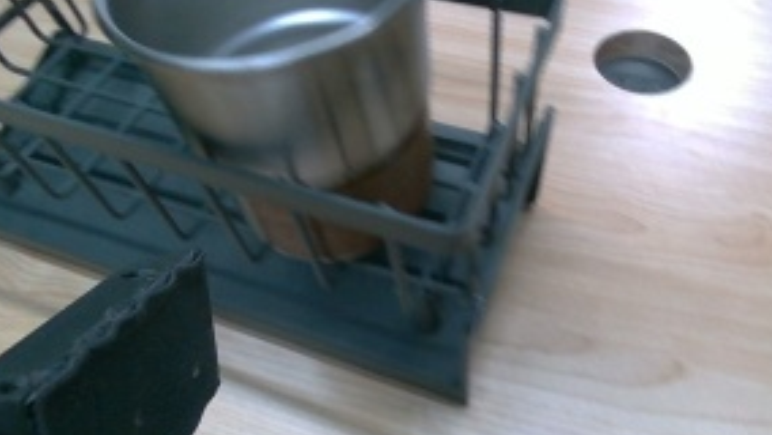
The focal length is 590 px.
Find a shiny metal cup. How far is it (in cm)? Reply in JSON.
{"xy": [259, 1], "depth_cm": 17.9}
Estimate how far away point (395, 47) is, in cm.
12.9
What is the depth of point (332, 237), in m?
0.17
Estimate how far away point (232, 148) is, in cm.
13.9
